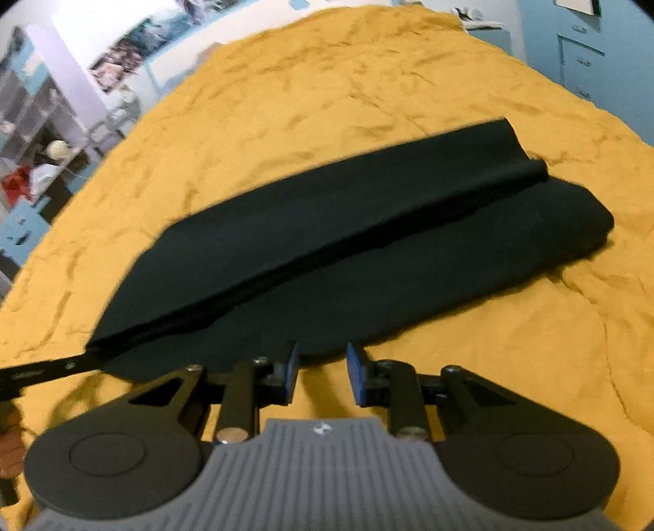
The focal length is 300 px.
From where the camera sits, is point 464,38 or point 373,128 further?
point 464,38

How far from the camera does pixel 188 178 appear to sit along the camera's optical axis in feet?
1.691

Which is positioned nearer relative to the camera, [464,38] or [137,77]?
[464,38]

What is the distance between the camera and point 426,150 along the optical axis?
0.253m

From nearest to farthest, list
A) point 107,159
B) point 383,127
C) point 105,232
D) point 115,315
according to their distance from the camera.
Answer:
1. point 115,315
2. point 383,127
3. point 105,232
4. point 107,159

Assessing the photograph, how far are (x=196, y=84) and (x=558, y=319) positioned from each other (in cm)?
149.5

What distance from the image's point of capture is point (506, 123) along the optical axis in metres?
0.234

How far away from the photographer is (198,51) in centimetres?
140.8

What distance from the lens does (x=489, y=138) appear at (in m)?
0.236

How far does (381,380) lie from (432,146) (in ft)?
0.788

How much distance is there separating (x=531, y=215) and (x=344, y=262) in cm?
13.8

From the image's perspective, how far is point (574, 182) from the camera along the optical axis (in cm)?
19.2

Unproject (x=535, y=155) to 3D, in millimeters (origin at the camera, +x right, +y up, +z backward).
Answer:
(213, 120, -235)

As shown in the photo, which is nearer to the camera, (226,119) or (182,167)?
(182,167)

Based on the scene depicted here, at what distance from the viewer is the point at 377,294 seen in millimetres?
182

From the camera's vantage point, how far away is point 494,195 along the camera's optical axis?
19.1cm

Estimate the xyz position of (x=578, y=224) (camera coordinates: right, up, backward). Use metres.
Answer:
(0.169, 0.033, -0.148)

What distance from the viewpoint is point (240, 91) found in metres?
0.952

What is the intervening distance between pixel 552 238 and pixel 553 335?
7.1 cm

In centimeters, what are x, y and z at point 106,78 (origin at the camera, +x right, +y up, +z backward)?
(-159.9, 143.6, -142.3)

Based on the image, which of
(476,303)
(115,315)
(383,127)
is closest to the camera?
(476,303)

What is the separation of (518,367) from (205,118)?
1040 millimetres

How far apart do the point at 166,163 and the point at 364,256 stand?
0.682 meters
